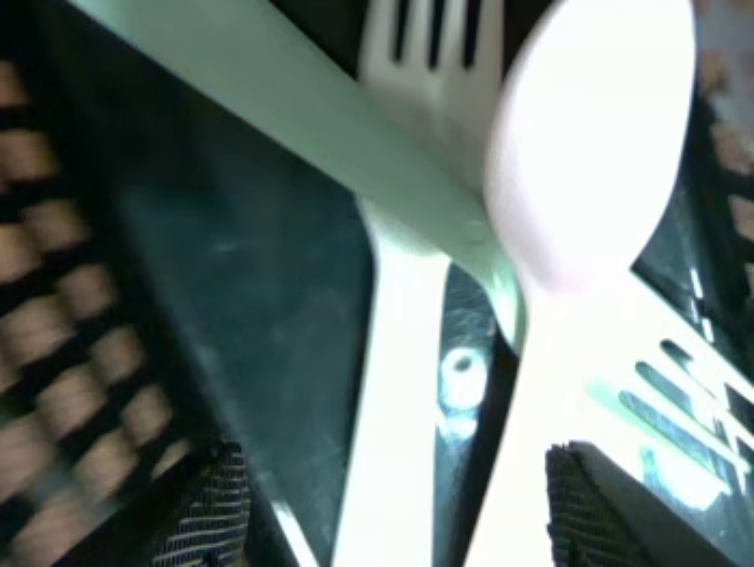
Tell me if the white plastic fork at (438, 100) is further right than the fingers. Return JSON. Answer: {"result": true}
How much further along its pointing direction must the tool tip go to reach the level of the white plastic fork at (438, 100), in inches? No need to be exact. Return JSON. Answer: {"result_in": 2}
